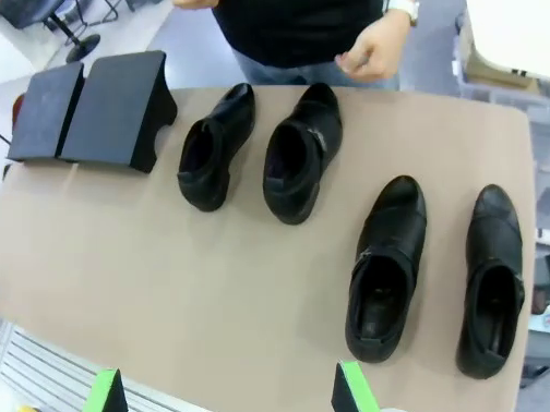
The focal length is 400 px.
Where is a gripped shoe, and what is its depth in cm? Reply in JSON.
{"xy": [216, 137], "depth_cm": 60.7}
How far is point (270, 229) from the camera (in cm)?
62.0
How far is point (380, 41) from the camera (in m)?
0.470
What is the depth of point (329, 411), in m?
0.494
